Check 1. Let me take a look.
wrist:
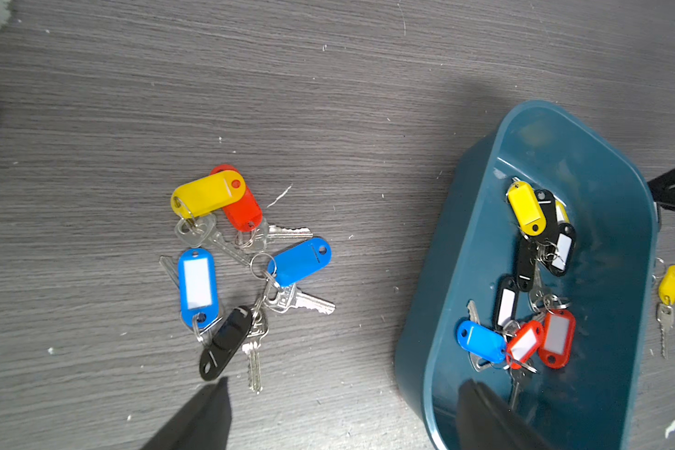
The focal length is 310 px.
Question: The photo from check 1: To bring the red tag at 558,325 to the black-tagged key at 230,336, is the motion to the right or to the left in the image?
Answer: Left.

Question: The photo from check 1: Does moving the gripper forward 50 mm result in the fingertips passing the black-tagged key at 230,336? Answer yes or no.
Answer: No.

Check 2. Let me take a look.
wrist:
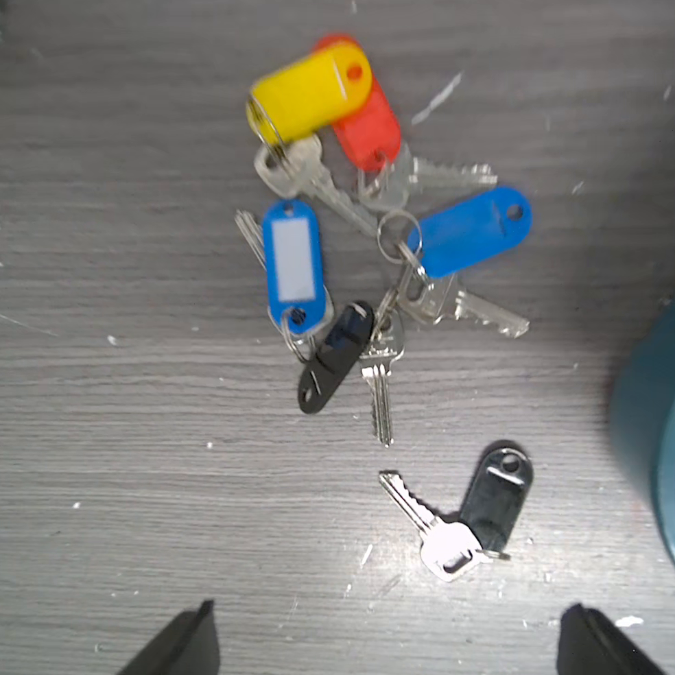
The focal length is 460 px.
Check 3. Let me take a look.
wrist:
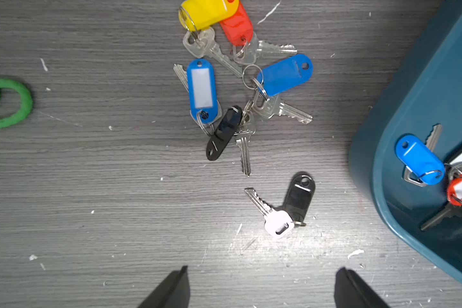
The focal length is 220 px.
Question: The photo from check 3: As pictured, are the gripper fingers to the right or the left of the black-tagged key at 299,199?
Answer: Left.

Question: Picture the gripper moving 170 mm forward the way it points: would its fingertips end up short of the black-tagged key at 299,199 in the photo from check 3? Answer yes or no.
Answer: No.

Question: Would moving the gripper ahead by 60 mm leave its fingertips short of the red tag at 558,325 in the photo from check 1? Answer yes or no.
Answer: Yes.

